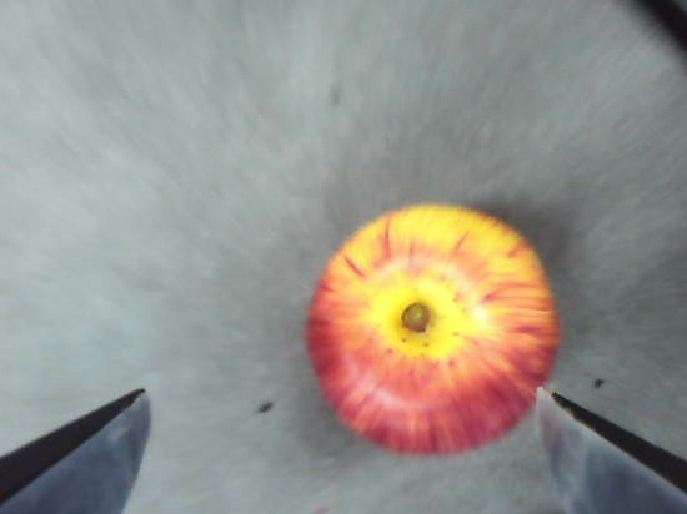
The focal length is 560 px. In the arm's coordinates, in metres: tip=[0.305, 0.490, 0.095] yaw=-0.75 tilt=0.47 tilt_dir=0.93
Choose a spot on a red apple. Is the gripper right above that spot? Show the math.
Red apple: pixel (431, 326)
Going straight down, the gripper lands at: (352, 399)
Offset right in the picture ≈ 0.020 m
Offset up in the picture ≈ 0.019 m
Picture right, in the arm's axes = (cos(yaw), sin(yaw)) = (cos(-0.75), sin(-0.75)) = (0.732, -0.682)
Picture up, in the arm's axes = (-sin(yaw), cos(yaw)) = (0.682, 0.732)
Move = offset right × picture right + offset up × picture up = 0.020 × (0.732, -0.682) + 0.019 × (0.682, 0.732) = (0.028, 0.000) m
New position = tip + move = (0.305, 0.490) + (0.028, 0.000) = (0.333, 0.490) m
Distance to move = √(0.028² + 0.000²) = 0.028 m
Lined up (within 0.02 m)? 0.028 ≥ 0.02, so no
